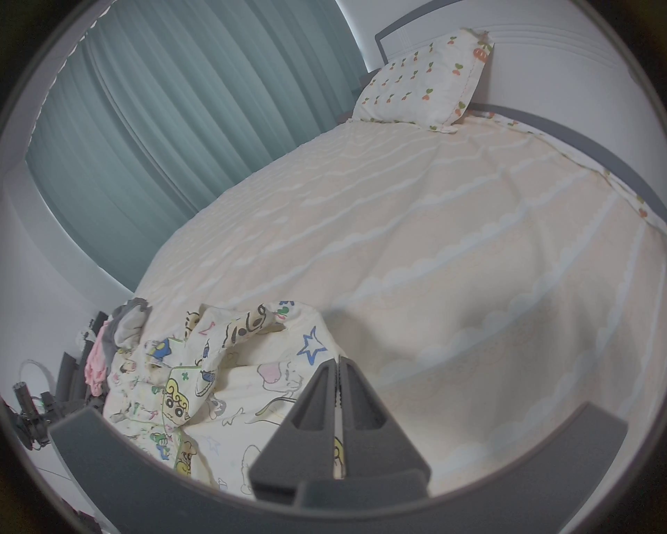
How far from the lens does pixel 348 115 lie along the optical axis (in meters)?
1.044

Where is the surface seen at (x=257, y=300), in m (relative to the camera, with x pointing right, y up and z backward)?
(-0.099, -0.043, -0.224)

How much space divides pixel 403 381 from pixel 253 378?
0.126 meters

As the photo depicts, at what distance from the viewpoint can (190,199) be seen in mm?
1169

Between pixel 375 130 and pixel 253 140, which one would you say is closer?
pixel 375 130

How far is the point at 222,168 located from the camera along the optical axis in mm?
1108

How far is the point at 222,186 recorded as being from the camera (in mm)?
1199

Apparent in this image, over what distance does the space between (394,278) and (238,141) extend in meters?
1.438

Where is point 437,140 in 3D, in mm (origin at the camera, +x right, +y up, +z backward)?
(232, 281, -313)

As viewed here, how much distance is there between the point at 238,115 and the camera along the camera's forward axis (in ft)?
2.951

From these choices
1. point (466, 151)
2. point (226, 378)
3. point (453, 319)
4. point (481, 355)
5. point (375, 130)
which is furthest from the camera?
point (375, 130)

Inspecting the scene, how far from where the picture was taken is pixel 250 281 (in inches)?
10.05

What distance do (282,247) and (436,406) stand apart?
0.267 meters

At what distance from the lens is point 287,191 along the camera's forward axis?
0.421m

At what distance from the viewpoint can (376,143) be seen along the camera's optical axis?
40.9 cm

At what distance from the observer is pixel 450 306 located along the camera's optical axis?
128 mm

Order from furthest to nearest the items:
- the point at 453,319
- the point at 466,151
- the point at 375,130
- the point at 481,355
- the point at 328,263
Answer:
the point at 375,130 > the point at 466,151 > the point at 328,263 > the point at 453,319 > the point at 481,355

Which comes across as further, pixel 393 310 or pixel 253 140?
pixel 253 140

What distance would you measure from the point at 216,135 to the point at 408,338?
1538 mm

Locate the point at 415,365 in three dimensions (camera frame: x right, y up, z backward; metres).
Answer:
(0.061, -0.072, -0.115)

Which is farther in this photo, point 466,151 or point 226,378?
point 466,151

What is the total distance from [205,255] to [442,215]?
0.534 meters

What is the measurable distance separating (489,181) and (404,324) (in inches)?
9.06
